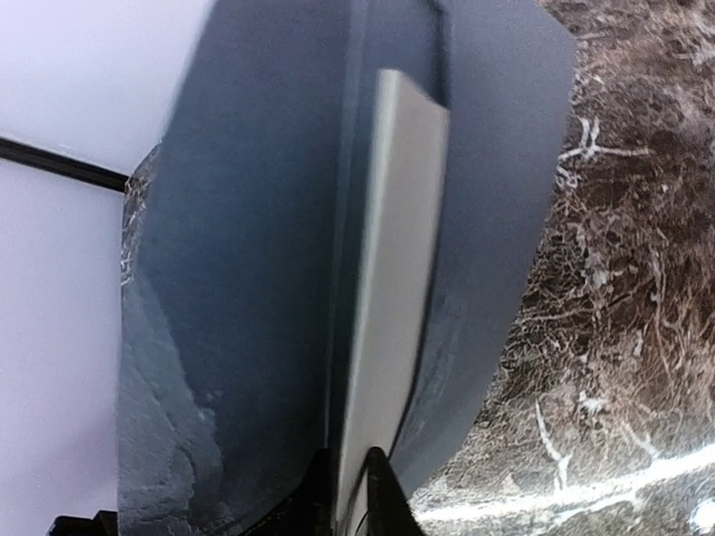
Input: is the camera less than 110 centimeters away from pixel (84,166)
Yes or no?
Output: Yes
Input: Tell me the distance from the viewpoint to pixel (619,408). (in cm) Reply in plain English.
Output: The range from the camera to pixel (619,408) is 18.6 centimeters.
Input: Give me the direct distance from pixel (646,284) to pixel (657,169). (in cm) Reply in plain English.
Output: The direct distance between pixel (646,284) and pixel (657,169) works out to 7.8 centimeters.
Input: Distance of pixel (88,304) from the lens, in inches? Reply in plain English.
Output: The distance from the camera to pixel (88,304) is 23.6 inches.
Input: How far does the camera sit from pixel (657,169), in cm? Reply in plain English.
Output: Pixel (657,169) is at a depth of 19.1 centimeters.
